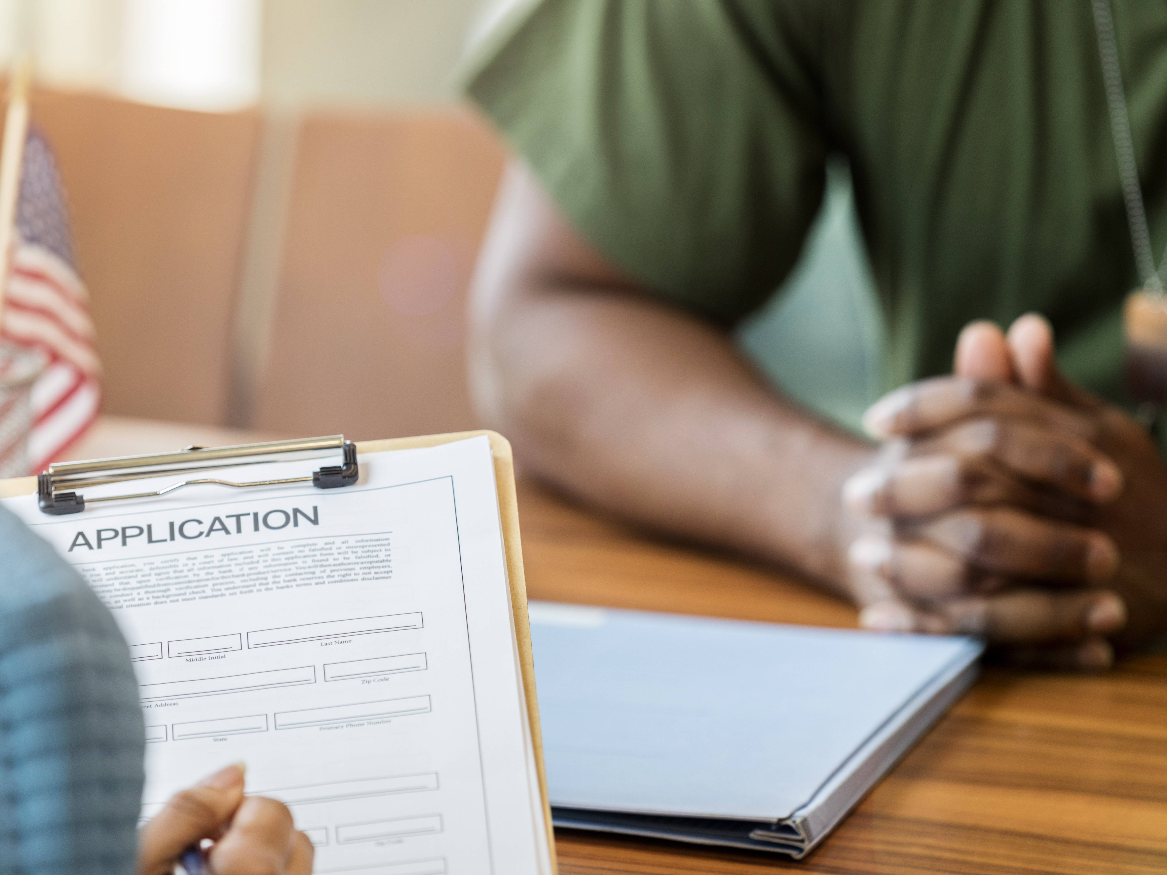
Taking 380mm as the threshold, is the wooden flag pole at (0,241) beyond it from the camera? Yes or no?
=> yes
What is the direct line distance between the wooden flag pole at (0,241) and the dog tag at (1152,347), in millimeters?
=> 554
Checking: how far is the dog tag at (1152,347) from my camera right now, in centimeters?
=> 94.4
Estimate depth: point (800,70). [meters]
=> 1.108
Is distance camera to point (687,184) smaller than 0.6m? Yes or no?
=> no
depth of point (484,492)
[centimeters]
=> 55.2
